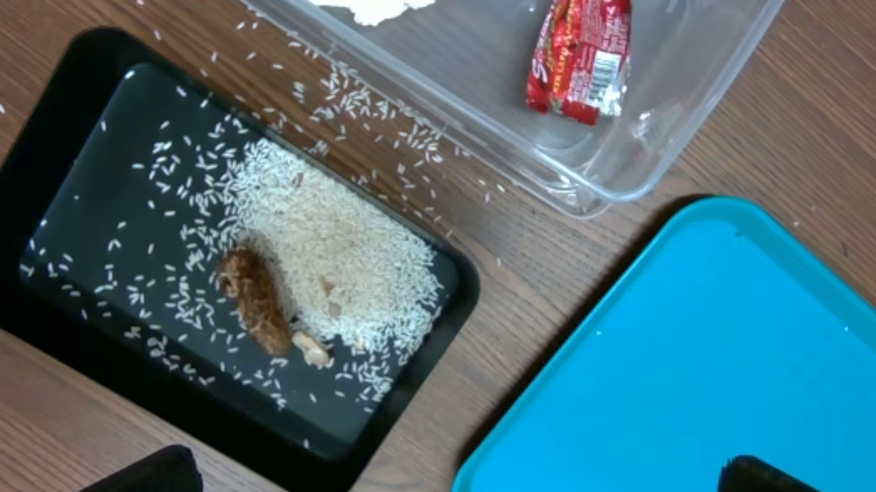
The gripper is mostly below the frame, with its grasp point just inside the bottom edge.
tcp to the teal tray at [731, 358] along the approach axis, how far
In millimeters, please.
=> About 253 mm.
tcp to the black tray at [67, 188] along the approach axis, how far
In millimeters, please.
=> About 260 mm.
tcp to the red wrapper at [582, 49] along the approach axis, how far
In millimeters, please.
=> About 279 mm.
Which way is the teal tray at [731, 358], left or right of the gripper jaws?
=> Right.
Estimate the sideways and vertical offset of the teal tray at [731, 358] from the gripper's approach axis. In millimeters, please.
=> Right: 190 mm; down: 145 mm.
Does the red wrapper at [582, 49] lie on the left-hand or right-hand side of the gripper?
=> Right.
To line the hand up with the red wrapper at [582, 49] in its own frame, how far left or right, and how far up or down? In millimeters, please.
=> Right: 70 mm; up: 56 mm.
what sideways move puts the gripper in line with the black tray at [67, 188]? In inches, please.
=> Left: 9.8 in.
